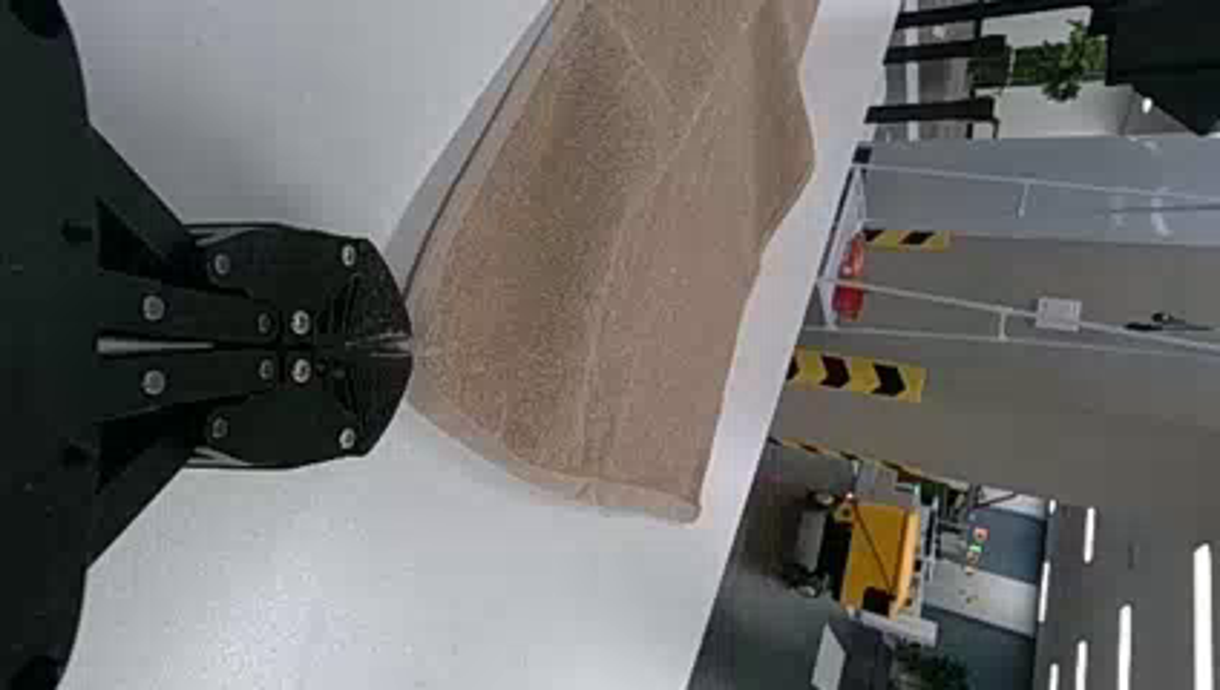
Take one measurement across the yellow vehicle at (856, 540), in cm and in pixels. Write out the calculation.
True span ≈ 71.7 cm
Opposite edges: (842, 603), (866, 502)
Span in pixels = √((866 − 842)² + (603 − 502)²) = 104 px
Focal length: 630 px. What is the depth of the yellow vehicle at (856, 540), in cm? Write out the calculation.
Distance = focal length × true span ÷ span in pixels = 630 × 71.7 ÷ 104 = 434.3 cm
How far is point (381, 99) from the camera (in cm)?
22.5
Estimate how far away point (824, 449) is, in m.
2.89
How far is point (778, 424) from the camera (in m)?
2.83
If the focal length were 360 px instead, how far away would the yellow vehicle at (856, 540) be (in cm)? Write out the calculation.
Distance = focal length × true span ÷ span in pixels = 360 × 71.7 ÷ 104 = 248.2 cm
